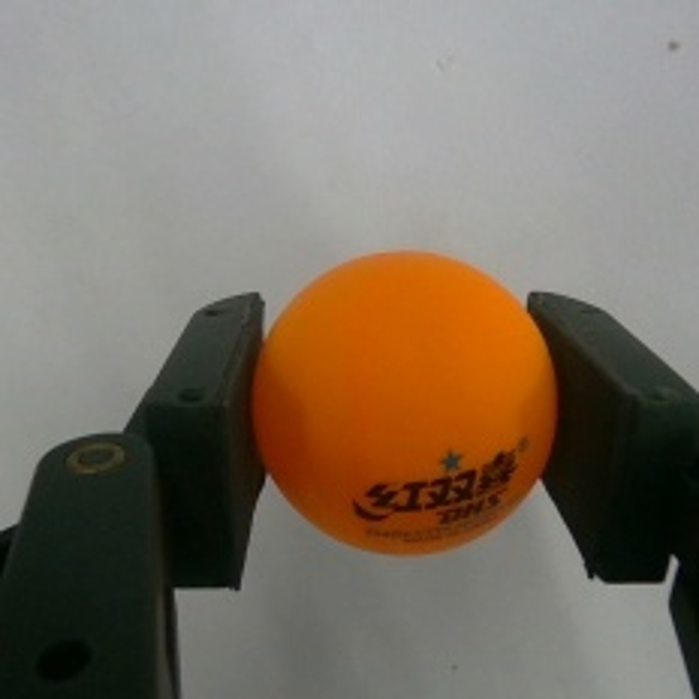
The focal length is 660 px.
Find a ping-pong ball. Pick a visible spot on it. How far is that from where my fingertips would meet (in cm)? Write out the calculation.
Where the fingertips would meet: at (400, 399), depth ≈ 11.2 cm
Ping-pong ball: at (405, 402), depth ≈ 8.1 cm
Ahead = object depth − fingertip depth = 8.1 − 11.2 = -3.1 cm
Right of the fingertips ≈ -0.2 cm
Down from the fingertips ≈ -0.1 cm
Distance = √(ahead² + right² + down²) = √((-3.1)² + (-0.2)² + (-0.1)²) = 3.1 cm
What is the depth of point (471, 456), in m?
0.08
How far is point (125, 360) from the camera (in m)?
0.16
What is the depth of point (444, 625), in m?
0.15
